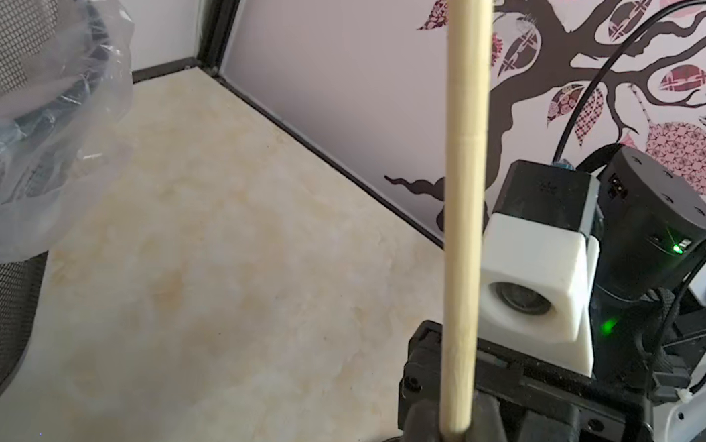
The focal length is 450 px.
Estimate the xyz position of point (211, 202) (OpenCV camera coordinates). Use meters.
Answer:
(-0.172, -0.026, 0.617)

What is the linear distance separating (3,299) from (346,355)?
1.028 feet

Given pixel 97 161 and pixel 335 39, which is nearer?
pixel 97 161

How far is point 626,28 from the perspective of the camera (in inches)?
21.37

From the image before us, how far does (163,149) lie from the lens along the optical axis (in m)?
0.65

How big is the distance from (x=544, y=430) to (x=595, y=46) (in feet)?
1.91

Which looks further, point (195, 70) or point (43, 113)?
point (195, 70)

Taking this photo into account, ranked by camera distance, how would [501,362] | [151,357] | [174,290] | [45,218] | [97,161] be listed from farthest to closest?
[174,290], [151,357], [97,161], [45,218], [501,362]

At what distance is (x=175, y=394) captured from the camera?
0.46 meters

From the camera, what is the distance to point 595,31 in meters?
0.56

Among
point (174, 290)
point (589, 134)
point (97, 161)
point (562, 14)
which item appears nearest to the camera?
point (97, 161)

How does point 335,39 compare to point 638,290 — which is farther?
point 335,39

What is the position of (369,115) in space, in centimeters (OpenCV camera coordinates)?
(3.3, -17.7, 79.2)

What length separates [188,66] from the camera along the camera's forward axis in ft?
2.73

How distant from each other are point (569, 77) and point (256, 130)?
49.6 cm

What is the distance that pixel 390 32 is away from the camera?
70.8 cm

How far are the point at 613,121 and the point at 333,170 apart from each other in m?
0.45

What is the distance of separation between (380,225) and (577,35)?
399 mm

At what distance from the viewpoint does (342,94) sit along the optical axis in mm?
798

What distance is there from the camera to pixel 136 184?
59.2cm

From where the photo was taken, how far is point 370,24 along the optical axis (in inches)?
28.24

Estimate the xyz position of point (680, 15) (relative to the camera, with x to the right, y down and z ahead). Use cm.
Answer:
(43.3, -25.5, 50.4)

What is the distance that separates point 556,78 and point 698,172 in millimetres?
249
